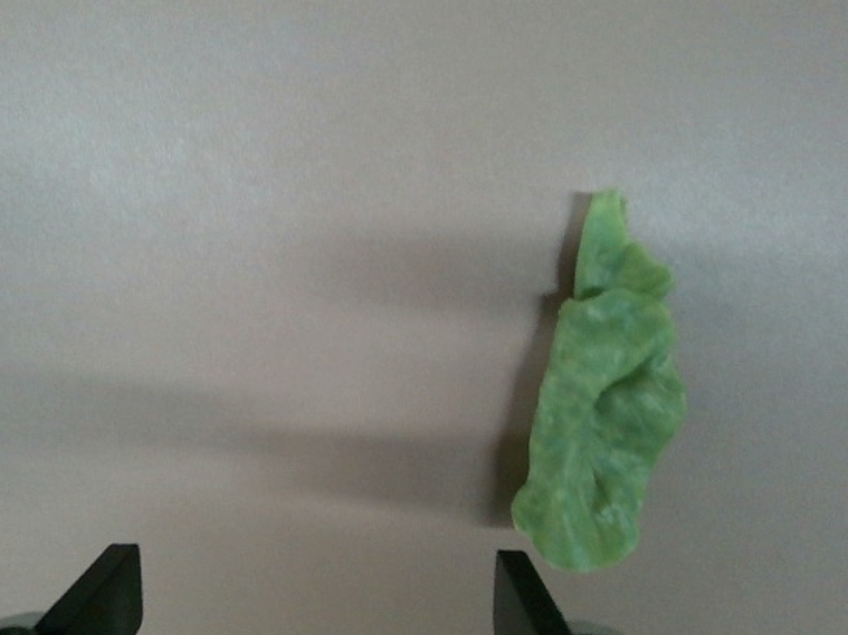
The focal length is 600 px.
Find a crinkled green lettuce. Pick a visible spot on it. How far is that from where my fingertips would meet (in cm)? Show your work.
Where the fingertips would meet: at (319, 579), depth ≈ 16.4 cm
Crinkled green lettuce: at (611, 400), depth ≈ 25.1 cm
Forward = object depth − fingertip depth = 25.1 − 16.4 = 8.7 cm
Right of the fingertips ≈ 11.7 cm
Down from the fingertips ≈ -4.2 cm
Straight-line distance = √(forward² + right² + down²) = √(8.7² + 11.7² + (-4.2)²) = 15.2 cm
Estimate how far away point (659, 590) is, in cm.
28.4
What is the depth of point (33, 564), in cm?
27.7
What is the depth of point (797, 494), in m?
0.274
